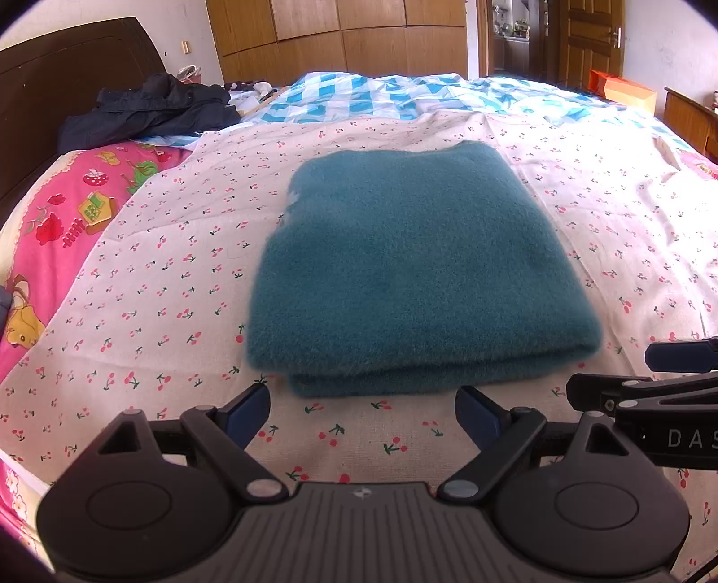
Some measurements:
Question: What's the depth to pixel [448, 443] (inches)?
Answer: About 7 inches

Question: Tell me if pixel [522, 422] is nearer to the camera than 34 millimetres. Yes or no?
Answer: No

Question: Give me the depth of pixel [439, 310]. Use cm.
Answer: About 17 centimetres

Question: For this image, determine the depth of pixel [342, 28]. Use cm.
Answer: About 156 centimetres

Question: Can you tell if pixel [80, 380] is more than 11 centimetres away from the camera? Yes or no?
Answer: Yes

